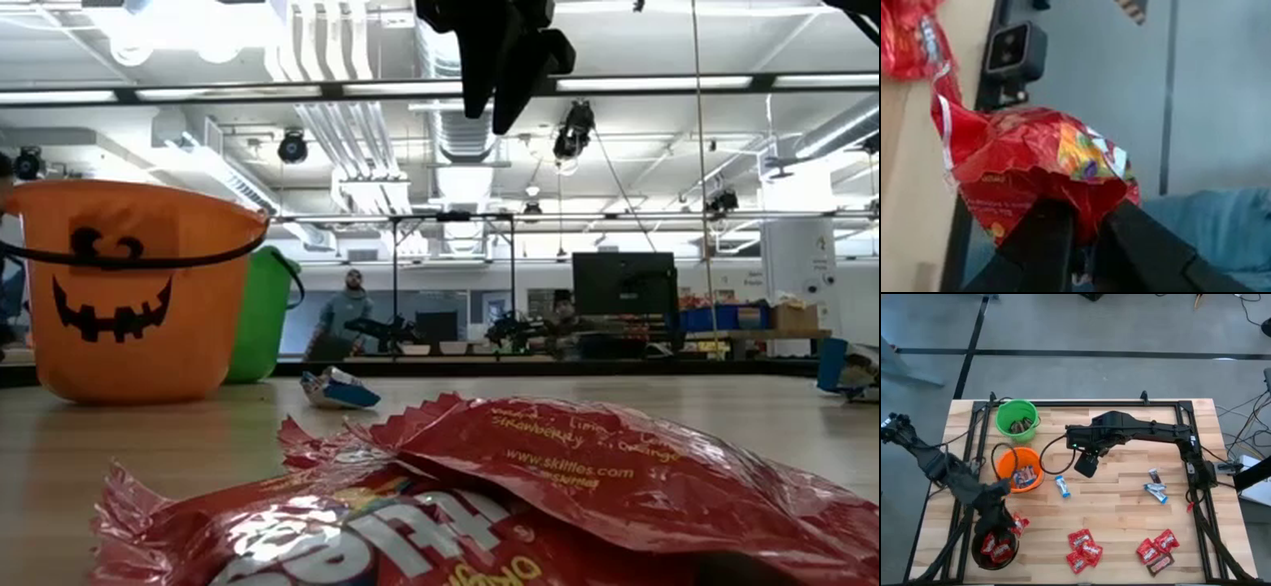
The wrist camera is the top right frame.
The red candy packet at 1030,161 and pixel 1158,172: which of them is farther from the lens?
It would be pixel 1158,172.
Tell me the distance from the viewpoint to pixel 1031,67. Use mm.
Roughly 420 millimetres from the viewpoint.
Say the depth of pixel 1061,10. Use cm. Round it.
Somewhere near 199 centimetres.
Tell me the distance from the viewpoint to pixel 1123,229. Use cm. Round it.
9 centimetres.
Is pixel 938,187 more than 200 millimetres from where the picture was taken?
Yep.
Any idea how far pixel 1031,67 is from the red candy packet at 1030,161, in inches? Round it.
About 13 inches.
